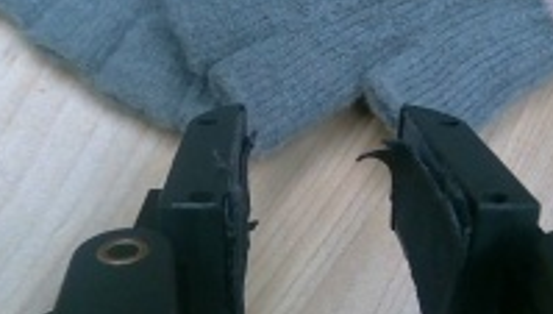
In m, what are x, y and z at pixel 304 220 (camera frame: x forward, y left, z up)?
(0.159, -0.007, -0.017)

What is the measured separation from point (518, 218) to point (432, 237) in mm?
17

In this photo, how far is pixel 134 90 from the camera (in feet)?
0.525

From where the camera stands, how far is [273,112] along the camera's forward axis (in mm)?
155

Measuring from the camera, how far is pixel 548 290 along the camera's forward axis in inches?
2.76

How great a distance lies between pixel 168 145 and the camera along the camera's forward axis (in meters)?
0.162

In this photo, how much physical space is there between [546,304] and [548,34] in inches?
4.85

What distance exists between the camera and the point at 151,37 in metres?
0.166

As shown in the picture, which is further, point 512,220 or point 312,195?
point 312,195

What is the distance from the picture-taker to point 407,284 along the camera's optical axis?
0.156m

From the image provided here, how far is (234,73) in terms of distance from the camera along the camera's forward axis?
6.07 inches

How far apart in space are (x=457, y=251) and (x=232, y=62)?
0.294 ft

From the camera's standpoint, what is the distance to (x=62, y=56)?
16.1 cm

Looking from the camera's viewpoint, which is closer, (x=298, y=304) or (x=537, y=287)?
(x=537, y=287)

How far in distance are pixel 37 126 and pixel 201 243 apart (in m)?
0.097

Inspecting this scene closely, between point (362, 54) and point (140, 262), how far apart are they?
106 mm

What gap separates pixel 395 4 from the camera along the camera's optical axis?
165 millimetres

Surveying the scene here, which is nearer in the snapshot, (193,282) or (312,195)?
(193,282)

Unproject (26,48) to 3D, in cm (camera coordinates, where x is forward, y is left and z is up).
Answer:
(16.7, 6.9, 3.0)

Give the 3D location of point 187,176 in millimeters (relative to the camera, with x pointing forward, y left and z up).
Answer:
(87, 13, -3)

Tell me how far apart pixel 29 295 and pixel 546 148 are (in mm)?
146
